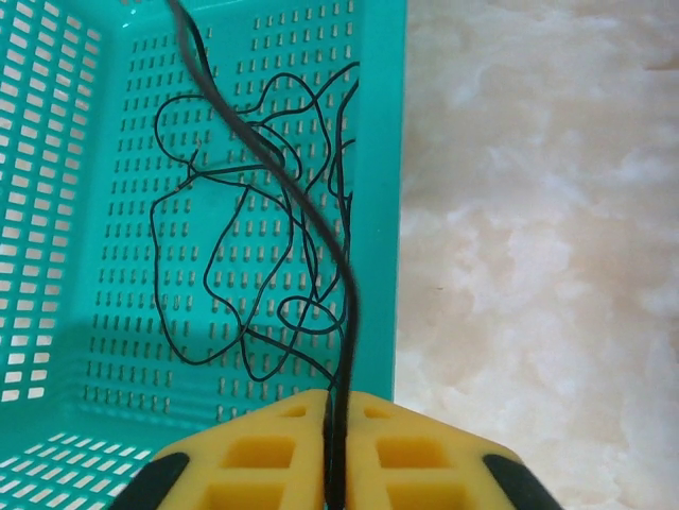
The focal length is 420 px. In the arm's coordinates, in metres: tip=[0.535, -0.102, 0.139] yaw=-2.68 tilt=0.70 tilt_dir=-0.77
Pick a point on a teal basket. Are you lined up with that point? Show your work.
Teal basket: at (64, 266)
Where the gripper would land if lowered straight down: (400, 375)
Gap right in the picture ≈ -0.214 m
Gap up in the picture ≈ 0.063 m
Picture right, in the arm's axes = (cos(yaw), sin(yaw)) = (cos(-2.68), sin(-2.68)) = (-0.895, -0.445)
Picture up, in the arm's axes = (-sin(yaw), cos(yaw)) = (0.445, -0.895)
Move = gap right * picture right + gap up * picture up = -0.214 * (-0.895, -0.445) + 0.063 * (0.445, -0.895) = (0.220, 0.039) m
Target = tip + move = (0.535, -0.102) + (0.220, 0.039) = (0.755, -0.063) m
Distance to move = sqrt(0.220^2 + 0.039^2) = 0.223 m
Lined up (within 0.02 m)? 0.223 >= 0.02, so no
